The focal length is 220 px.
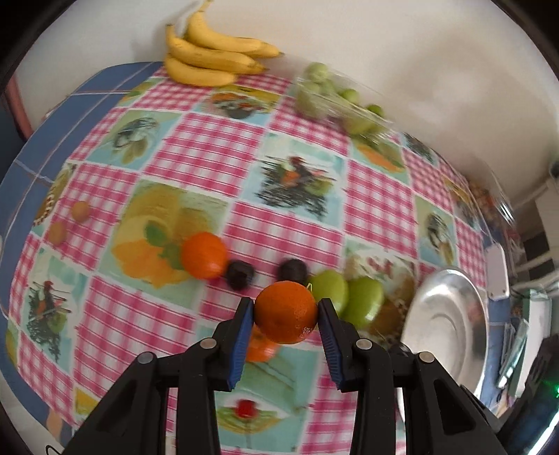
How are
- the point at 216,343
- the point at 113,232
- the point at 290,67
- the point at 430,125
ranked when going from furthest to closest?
the point at 430,125, the point at 290,67, the point at 113,232, the point at 216,343

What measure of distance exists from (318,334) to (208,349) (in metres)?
0.147

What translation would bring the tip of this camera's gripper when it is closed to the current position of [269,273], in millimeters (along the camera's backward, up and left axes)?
(-74, 9, 13)

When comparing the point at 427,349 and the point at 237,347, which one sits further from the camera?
the point at 427,349

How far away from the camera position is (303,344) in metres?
0.187

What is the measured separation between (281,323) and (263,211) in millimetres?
142

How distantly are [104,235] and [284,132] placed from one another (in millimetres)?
266

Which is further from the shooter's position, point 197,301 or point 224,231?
point 224,231

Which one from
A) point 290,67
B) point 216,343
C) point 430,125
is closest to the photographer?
point 216,343

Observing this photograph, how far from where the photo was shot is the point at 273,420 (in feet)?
0.497

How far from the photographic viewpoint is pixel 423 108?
0.325m

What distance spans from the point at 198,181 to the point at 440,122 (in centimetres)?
51.9

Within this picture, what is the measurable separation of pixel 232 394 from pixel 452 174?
0.603 m

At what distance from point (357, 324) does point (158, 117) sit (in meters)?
0.371

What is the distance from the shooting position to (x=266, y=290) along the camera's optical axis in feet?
0.375

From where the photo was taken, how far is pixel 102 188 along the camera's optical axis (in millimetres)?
186

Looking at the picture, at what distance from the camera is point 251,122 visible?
0.269 meters

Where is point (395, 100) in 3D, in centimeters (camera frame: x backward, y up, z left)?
(-33.4, 31.2, -23.9)

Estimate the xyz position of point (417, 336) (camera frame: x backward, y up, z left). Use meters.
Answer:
(-0.216, -0.115, -0.170)

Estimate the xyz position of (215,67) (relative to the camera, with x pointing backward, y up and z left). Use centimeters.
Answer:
(-26.0, 30.6, 11.6)

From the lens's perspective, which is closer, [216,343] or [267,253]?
[216,343]

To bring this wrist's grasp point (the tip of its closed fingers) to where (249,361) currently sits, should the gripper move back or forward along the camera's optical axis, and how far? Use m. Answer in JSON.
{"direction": "forward", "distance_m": 0.040}

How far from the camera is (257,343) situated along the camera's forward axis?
15.2 cm

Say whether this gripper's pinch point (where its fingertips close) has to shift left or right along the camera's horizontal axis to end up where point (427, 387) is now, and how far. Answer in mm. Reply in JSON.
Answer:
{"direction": "right", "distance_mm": 45}

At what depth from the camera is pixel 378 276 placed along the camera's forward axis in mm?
232

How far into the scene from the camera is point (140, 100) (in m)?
0.246

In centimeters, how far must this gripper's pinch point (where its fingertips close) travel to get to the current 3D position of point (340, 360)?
6.7
